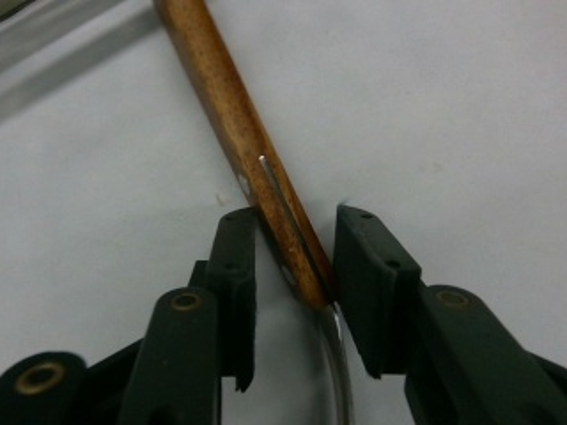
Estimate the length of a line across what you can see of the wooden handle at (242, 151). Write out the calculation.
Real size: about 1.2 cm
Endpoints: (229, 158), (267, 140)
Apparent size = sqrt((267 - 229)^2 + (158 - 140)^2) = 42 px
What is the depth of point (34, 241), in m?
0.111
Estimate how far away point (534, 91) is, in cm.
11.2
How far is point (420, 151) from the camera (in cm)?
11.1
